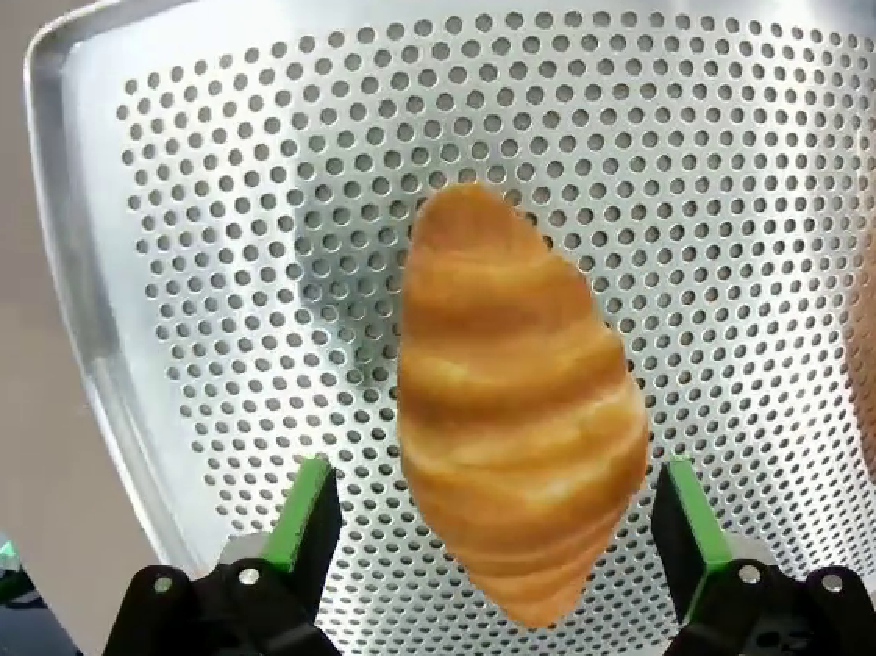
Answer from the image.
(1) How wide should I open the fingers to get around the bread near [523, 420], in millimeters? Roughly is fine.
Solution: 63 mm
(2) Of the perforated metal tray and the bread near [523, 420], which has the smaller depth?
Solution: the bread
